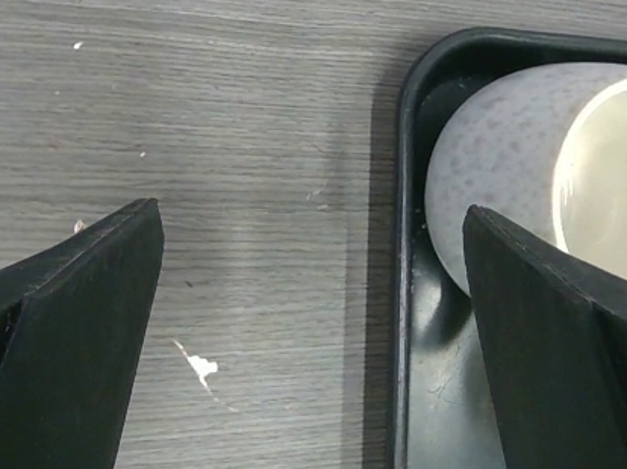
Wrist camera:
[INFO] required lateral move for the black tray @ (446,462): Right
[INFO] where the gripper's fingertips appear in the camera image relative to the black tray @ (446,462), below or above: Above
